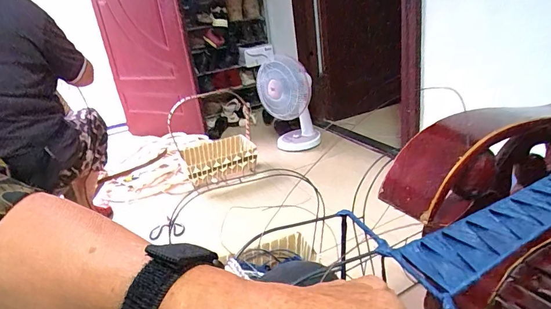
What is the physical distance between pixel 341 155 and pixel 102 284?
1.754m

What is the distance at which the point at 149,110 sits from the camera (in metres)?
2.438

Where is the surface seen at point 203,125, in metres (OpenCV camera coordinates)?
(-0.424, -0.170, 2.194)

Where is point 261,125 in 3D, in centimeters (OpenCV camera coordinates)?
(-9.4, -19.4, 245.3)

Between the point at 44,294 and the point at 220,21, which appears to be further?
the point at 220,21

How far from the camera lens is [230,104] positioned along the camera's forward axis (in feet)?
7.872

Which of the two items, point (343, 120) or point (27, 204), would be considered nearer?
point (27, 204)

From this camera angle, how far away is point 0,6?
1027 mm

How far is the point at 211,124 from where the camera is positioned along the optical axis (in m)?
2.524

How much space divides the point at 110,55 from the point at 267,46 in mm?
1029

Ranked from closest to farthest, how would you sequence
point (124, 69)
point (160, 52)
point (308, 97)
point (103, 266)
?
point (103, 266), point (308, 97), point (160, 52), point (124, 69)

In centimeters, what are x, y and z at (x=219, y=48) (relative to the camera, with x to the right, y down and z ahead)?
(-37.2, -70.3, 245.9)

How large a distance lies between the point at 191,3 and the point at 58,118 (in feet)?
4.652

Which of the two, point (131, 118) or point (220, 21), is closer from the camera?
point (220, 21)

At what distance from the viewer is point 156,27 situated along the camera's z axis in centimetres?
209.7

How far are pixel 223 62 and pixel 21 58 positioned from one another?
63.84 inches

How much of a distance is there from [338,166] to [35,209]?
1.776m

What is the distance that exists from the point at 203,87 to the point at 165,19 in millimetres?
739

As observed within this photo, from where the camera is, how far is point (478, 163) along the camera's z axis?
0.609m

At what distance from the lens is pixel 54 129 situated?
1.117 meters

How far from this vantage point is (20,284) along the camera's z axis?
0.209 metres

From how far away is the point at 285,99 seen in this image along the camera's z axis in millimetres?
1860

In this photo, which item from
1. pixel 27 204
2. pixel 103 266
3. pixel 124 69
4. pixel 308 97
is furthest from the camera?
pixel 124 69
